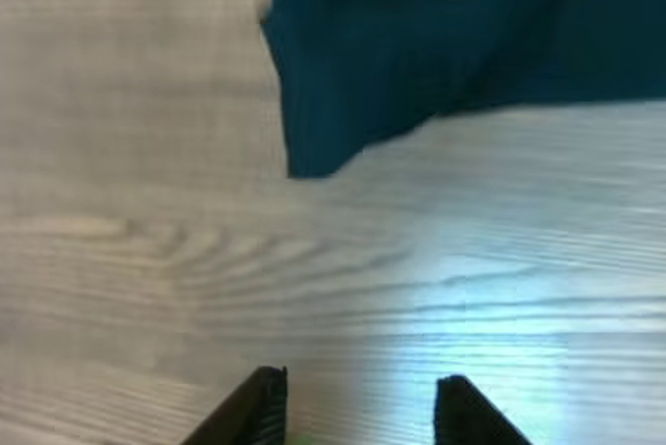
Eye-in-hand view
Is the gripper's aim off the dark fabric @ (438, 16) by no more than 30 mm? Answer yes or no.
No
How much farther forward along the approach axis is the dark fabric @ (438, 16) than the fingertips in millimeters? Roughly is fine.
183
